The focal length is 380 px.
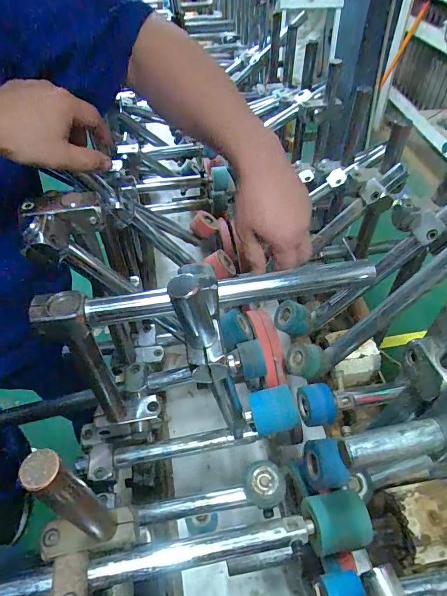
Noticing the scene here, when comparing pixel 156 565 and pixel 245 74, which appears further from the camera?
pixel 245 74

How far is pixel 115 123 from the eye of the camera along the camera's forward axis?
2.898 ft

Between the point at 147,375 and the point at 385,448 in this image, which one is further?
the point at 147,375

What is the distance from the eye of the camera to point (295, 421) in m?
0.46

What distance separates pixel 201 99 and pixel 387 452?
93.4 centimetres

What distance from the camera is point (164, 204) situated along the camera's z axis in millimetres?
835

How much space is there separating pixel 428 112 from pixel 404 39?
1.468ft

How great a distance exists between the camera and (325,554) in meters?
0.36

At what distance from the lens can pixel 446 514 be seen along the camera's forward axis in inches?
18.63

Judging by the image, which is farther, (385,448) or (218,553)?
(218,553)

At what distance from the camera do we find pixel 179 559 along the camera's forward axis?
348mm

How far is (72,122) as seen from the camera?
15.56 inches

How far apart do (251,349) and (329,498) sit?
0.623 feet

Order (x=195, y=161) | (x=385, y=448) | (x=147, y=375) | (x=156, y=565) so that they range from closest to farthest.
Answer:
(x=385, y=448)
(x=156, y=565)
(x=147, y=375)
(x=195, y=161)

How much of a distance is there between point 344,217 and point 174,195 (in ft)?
1.24

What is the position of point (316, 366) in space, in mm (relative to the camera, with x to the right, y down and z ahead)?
(123, 91, 508)

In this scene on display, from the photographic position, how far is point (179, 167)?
3.106 ft

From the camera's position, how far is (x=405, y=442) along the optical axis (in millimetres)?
289

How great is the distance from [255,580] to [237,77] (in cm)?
133.3

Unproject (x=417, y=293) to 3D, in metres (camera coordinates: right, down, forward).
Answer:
(0.222, -0.006, 0.439)

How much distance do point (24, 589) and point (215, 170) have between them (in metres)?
0.71

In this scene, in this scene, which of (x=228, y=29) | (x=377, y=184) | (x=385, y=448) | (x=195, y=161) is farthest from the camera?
(x=228, y=29)

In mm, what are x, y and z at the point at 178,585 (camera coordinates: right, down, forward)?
(-67, 429, 572)
